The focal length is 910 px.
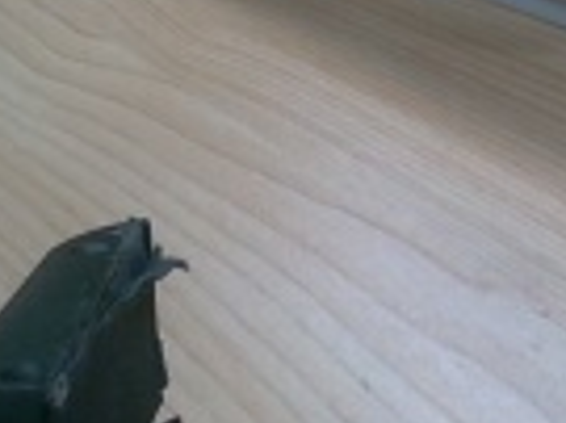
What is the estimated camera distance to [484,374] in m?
0.188

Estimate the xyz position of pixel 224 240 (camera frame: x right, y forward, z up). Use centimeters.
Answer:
(-1.4, 23.2, -0.8)

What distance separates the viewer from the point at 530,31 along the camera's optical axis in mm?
237

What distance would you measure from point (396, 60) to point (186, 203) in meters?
0.068

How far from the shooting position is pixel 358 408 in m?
0.193

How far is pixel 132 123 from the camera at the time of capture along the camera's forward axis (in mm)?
267

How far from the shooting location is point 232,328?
0.216 m

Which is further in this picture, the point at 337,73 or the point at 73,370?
the point at 337,73

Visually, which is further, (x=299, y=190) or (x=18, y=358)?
(x=299, y=190)

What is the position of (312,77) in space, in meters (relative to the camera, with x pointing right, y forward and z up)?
(0.008, 0.254, 0.037)

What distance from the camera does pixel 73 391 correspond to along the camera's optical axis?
0.234 feet

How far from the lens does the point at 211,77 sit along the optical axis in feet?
0.877

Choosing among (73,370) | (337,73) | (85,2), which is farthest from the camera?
(85,2)

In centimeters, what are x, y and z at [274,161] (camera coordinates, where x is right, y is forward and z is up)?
(-0.2, 24.1, 1.3)

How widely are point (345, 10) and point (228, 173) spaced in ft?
0.202

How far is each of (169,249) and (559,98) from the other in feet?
0.344

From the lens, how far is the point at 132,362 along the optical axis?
3.51 inches

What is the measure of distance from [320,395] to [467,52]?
0.332ft

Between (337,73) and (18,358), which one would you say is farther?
(337,73)

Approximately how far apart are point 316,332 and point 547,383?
2.08 inches

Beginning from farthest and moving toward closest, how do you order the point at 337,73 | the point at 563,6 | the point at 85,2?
the point at 85,2
the point at 337,73
the point at 563,6

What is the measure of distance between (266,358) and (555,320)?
0.065 meters

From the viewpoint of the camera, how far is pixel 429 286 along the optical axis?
204mm
